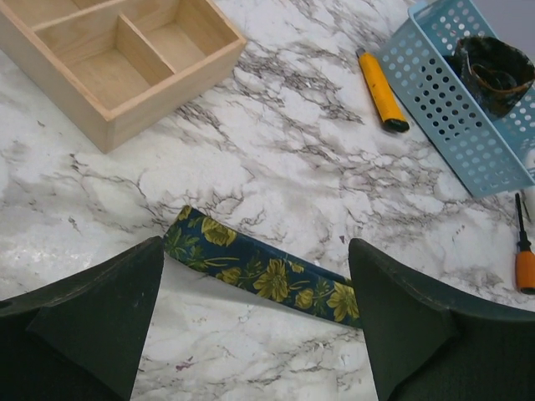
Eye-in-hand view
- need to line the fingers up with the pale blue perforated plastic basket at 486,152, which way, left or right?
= right
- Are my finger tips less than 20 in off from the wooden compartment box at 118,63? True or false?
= True
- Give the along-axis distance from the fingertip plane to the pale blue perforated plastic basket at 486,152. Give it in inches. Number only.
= 10.2
